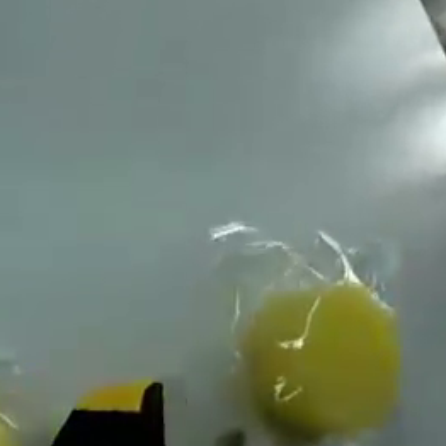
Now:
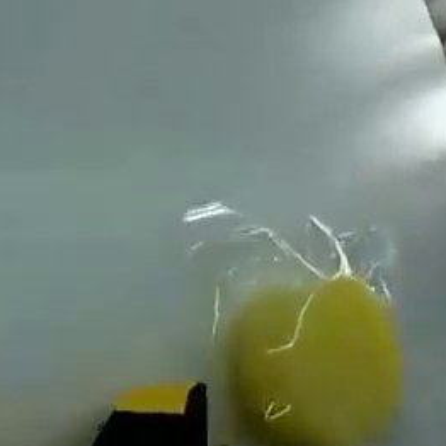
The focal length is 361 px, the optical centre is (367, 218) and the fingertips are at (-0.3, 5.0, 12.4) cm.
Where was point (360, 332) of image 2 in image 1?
[361, 331]
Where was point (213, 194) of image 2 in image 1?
[226, 212]
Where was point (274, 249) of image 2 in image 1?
[287, 260]
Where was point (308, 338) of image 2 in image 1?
[315, 334]
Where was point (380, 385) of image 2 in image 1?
[379, 377]
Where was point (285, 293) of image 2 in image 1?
[295, 297]
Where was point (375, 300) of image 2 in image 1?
[376, 302]
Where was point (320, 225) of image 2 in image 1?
[328, 240]
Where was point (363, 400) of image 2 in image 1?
[363, 389]
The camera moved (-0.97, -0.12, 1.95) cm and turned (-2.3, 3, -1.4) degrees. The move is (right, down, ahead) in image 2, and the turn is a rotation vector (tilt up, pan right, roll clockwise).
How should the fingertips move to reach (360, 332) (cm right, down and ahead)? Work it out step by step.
In image 1: (361, 331)
Lens distortion: small
Without the rotation = (361, 331) rotated by (2.3, -3, 1.4) degrees = (340, 315)
Shift in x = 340 - 360 = -20 px
Pixels from centre = 340 - 367 = -27 px
Depth = (focal length · move right - pixels from centre · move ahead) / shift = (361 · (-0.97) - (-27) · 1.95) / (-20) = (-350.17 - (-52.65)) / (-20) = -297.52 / (-20) = 14.9 cm
Right of the camera ≈ -0.3 cm
Down from the camera ≈ 4.9 cm
From the fingertips = (right, down, depth) - fingertips = (-0.3, 4.9, 14.9) - (-0.3, 5.0, 12.4) = (0.0, -0.1, 2.5) cm
Would the fingertips close on that exact spot? no
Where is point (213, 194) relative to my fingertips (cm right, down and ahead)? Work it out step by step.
In image 1: (226, 212)
Lens distortion: too large to triangulate
Estimated depth ≈ 14.6 cm
Right of the camera ≈ -6.7 cm
Down from the camera ≈ -1.0 cm
From the fingertips = (right, down, depth) - fingertips = (-6.7, -1.0, 14.6) - (-0.3, 5.0, 12.4) = (-6.4, -6.0, 2.2) cm
Would the fingertips close on that exact spot? no
